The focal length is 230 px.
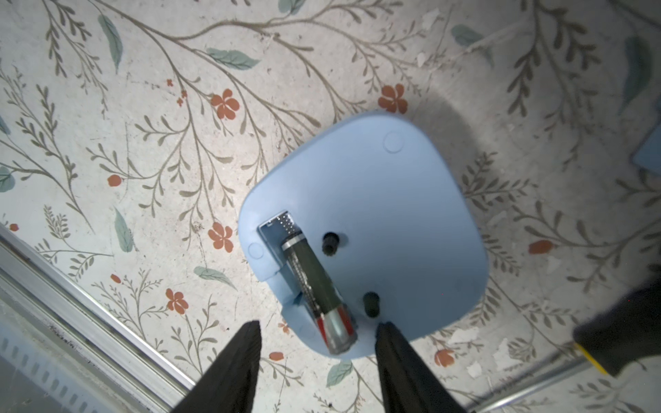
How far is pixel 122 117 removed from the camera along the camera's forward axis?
0.461ft

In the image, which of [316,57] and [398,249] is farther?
[316,57]

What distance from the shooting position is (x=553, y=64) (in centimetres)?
10.2

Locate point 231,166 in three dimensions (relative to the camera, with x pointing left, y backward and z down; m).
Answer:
(0.053, -0.137, -0.020)

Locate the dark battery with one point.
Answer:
(314,285)

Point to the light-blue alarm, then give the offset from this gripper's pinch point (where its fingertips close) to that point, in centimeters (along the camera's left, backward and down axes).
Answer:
(376, 200), offset (-2.0, 0.9, -5.1)

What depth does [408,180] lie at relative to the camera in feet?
0.273

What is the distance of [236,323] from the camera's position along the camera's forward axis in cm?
16.6

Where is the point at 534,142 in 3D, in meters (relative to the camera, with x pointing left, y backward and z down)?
(-0.102, -0.110, -0.026)

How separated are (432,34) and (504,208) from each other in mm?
87

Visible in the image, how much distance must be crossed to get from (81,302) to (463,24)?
1.009ft

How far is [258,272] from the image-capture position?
0.331ft

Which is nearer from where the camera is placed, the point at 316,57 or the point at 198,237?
the point at 316,57

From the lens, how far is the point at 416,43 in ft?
0.353

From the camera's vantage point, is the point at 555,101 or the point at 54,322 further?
the point at 54,322

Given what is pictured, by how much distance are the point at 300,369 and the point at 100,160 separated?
18.9 centimetres

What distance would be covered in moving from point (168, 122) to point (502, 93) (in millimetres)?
176

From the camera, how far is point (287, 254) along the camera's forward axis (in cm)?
9.6

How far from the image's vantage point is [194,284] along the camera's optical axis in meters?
0.163
